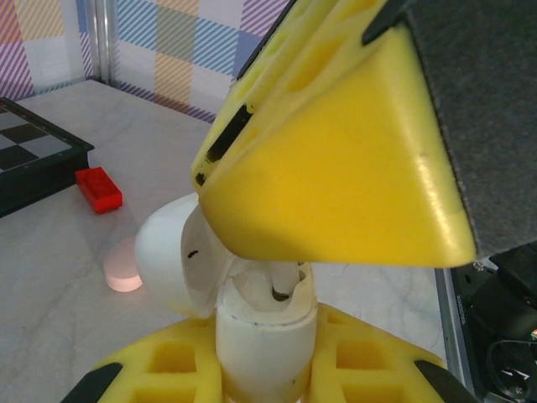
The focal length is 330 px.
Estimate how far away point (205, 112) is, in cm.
72.4
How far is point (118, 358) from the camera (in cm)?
6.1
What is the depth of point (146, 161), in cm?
49.3
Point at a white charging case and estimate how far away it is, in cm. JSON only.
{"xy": [267, 332], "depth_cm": 5.6}
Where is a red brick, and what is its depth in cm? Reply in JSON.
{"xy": [99, 188], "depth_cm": 38.8}
